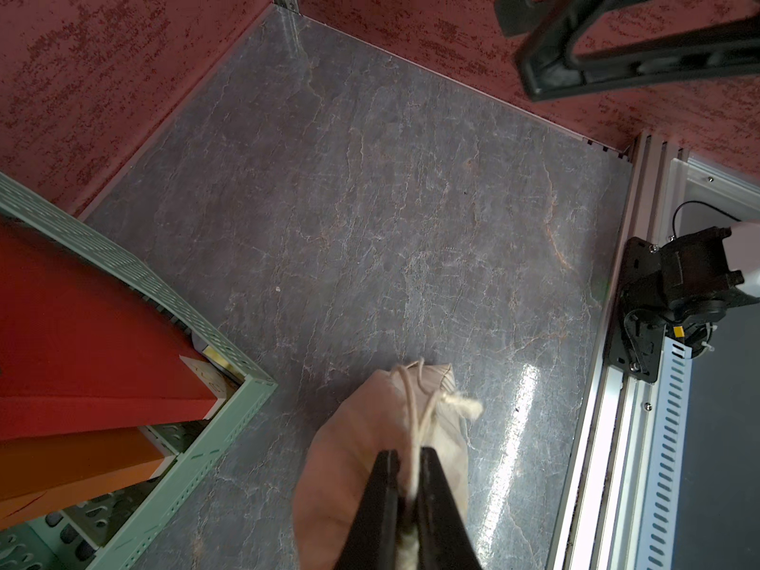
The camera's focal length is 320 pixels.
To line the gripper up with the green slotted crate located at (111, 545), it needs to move 239 mm to the left.
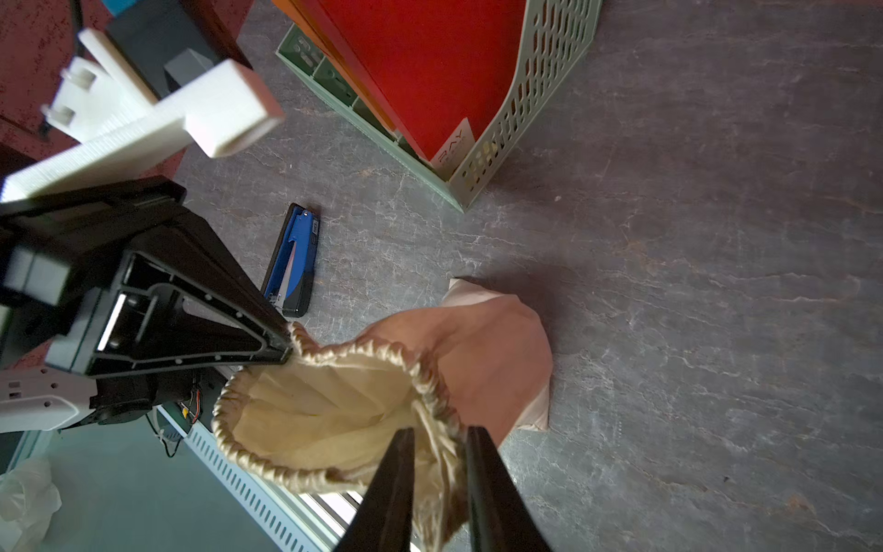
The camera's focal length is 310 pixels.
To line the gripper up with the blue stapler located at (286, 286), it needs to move 221 mm to the left.
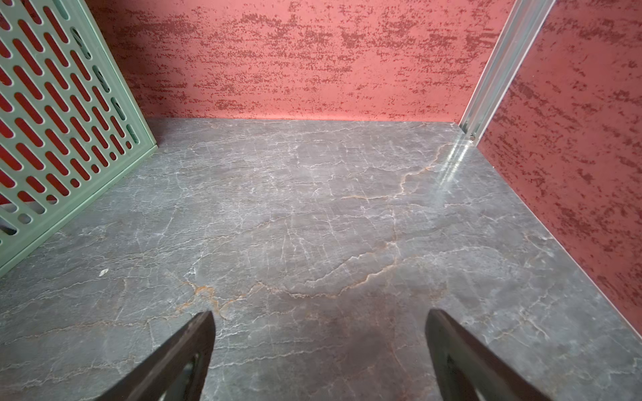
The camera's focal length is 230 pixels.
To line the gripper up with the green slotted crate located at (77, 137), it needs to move 258 mm to the left.
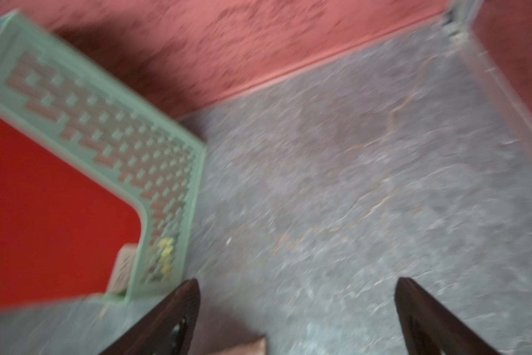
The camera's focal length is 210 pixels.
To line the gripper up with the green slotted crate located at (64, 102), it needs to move 251 mm to the left.
